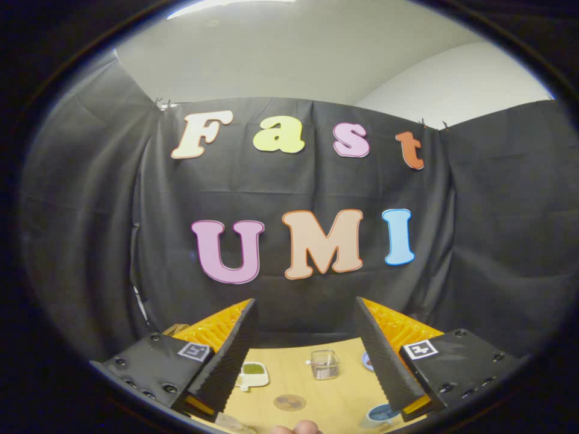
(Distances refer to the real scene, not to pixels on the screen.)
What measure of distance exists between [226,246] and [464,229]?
124.3 centimetres

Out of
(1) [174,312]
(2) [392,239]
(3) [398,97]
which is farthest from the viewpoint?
(3) [398,97]

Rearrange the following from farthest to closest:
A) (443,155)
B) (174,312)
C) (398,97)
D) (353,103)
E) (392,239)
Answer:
(353,103) > (398,97) > (443,155) > (392,239) > (174,312)

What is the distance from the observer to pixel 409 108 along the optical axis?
1.44m

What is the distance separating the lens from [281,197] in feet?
2.57

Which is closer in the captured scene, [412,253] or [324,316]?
[324,316]

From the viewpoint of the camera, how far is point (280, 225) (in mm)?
762

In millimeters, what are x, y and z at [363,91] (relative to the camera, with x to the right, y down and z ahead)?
(935, -1984, 2032)

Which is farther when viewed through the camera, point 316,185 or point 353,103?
point 353,103

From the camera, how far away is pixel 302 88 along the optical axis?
2026 mm

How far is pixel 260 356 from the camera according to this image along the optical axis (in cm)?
52.5

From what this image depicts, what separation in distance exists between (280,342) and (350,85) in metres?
2.99

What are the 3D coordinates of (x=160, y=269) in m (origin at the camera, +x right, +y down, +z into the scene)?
(-0.541, 0.234, 0.660)

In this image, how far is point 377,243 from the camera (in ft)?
2.63

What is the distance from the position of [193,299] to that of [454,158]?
5.733 ft

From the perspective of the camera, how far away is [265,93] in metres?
2.09

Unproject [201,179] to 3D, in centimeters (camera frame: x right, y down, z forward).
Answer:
(-36.7, -17.7, 75.4)

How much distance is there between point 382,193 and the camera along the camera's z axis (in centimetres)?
85.7

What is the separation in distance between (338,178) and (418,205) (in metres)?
0.48

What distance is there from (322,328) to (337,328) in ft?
0.22

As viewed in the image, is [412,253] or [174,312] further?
[412,253]

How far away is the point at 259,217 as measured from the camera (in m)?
0.76

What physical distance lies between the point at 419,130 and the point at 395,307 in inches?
50.25
